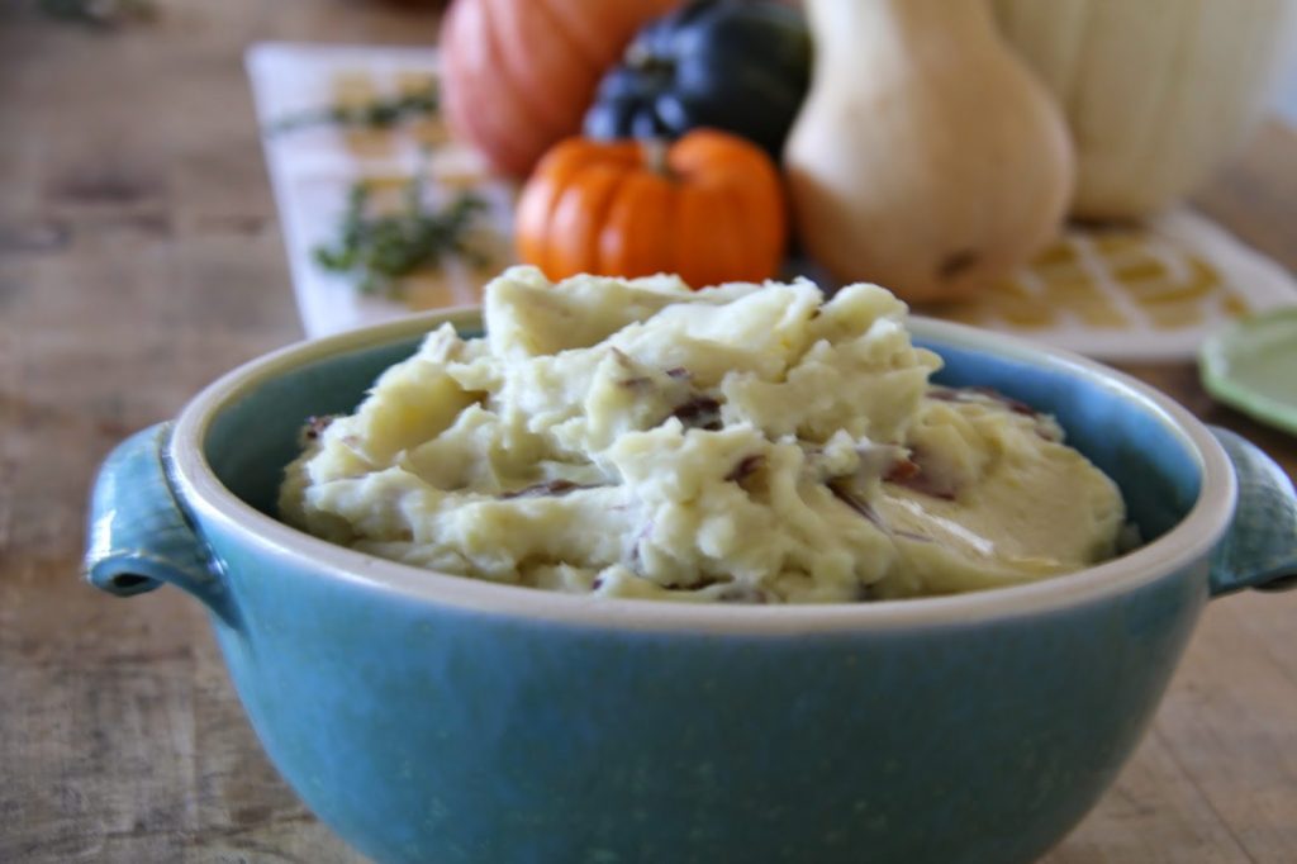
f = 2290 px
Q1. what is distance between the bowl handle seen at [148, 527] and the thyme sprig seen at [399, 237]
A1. 35.5 centimetres

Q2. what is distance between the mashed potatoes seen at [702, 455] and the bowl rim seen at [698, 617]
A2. 3.9 centimetres

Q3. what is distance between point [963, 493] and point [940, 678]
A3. 6.0 centimetres

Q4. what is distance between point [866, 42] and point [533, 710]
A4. 42.5 centimetres

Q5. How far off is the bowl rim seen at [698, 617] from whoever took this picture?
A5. 38.3 centimetres

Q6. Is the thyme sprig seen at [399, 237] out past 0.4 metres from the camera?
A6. yes

